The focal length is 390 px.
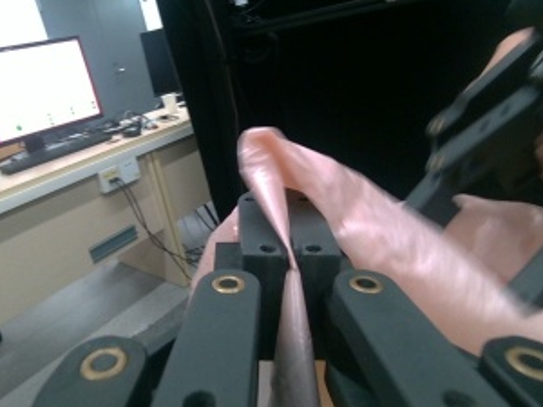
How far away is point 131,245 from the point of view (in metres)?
1.556

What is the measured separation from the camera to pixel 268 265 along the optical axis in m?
0.082

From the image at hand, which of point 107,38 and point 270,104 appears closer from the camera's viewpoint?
point 270,104

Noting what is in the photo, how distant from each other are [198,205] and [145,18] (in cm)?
440.7

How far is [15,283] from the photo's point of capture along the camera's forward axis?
3.981 ft

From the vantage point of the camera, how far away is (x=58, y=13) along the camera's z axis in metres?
4.230

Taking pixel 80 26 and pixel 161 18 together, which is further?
pixel 80 26

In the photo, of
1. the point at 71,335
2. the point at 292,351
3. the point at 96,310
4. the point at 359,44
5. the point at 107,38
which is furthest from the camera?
the point at 107,38

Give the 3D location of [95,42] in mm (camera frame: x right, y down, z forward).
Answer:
(-2186, -2000, 4633)

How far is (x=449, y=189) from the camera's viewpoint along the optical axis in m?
0.190

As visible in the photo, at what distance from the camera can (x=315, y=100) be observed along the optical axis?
4.615ft

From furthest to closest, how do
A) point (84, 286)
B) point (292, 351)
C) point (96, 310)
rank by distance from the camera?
point (84, 286) > point (96, 310) > point (292, 351)

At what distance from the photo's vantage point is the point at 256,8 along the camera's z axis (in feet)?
4.467

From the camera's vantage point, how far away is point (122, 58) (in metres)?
4.966

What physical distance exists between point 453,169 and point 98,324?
1757 millimetres

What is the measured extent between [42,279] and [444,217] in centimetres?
142.3

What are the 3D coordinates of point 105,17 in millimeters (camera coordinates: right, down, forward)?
(-2076, -2343, 4693)

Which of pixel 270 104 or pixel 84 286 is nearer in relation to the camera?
pixel 270 104

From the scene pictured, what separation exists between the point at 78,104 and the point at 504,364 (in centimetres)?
185.6

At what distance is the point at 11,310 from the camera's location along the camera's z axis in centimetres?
121.9

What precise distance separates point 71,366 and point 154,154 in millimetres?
1598

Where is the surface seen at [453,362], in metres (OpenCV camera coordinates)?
(0.025, 0.022, 0.056)
